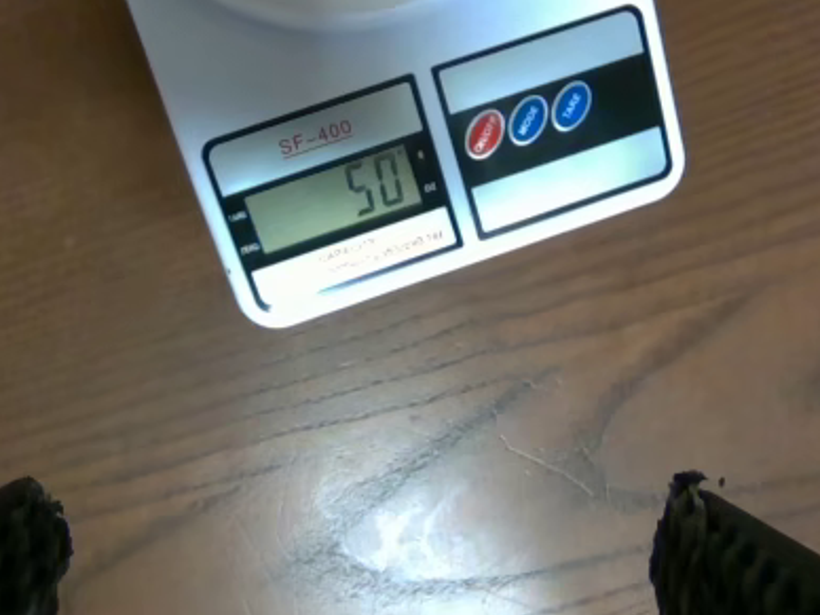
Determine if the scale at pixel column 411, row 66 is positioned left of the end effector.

Nope.

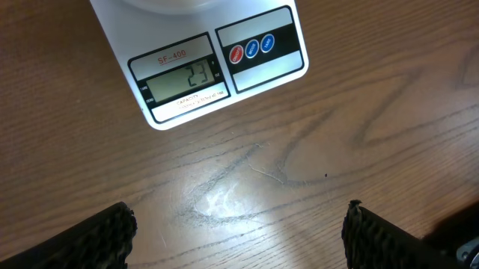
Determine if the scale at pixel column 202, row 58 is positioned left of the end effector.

Yep.

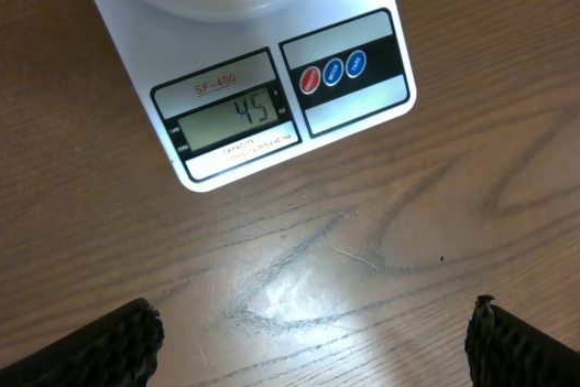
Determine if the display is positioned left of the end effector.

Yep.

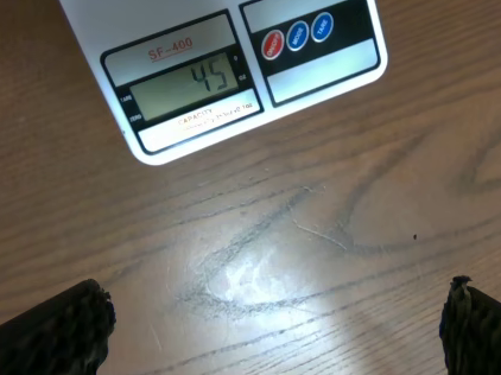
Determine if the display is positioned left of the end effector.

Yep.

